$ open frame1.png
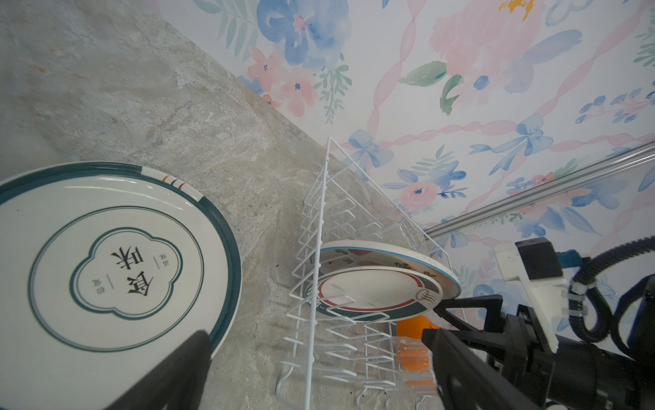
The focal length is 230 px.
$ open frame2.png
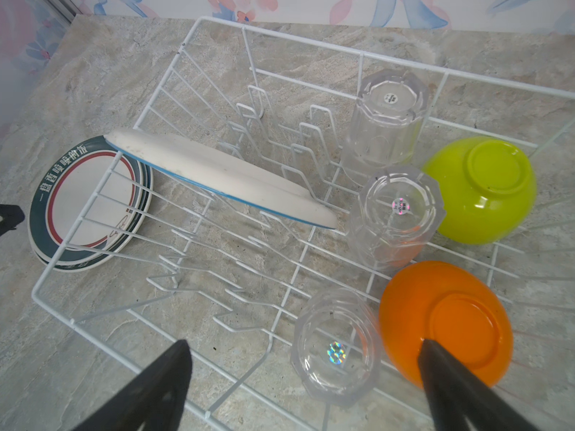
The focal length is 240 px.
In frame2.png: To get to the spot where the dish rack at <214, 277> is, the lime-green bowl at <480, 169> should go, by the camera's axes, 282 millimeters left, 116 millimeters down and 96 millimeters forward.
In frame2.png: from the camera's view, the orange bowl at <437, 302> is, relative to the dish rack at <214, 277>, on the right.
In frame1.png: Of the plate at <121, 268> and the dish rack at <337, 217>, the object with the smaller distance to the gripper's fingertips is the plate.
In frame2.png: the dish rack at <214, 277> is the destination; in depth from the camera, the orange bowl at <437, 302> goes farther
